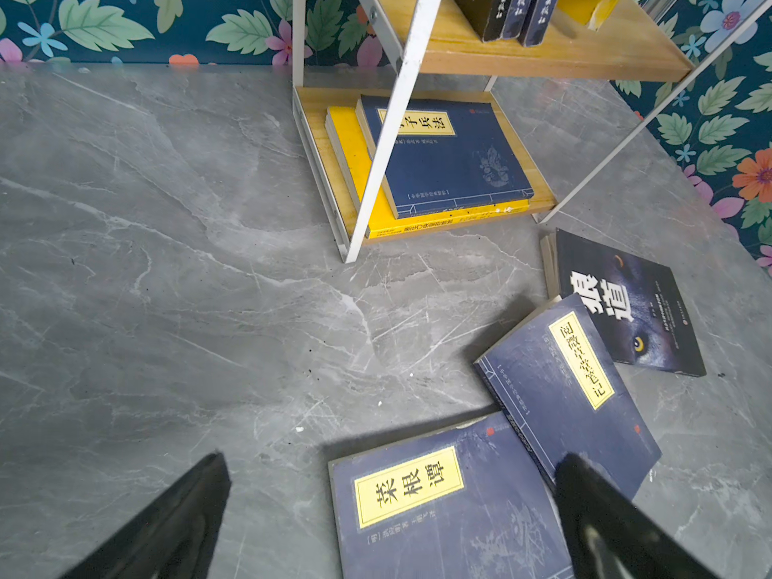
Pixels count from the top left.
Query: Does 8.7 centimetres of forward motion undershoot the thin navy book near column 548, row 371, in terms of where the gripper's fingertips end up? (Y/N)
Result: Y
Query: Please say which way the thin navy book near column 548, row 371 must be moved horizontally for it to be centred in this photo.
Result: left
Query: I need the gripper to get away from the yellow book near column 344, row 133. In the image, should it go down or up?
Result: down
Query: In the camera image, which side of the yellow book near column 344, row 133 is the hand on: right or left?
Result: right
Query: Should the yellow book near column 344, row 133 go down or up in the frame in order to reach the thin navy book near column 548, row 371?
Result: down
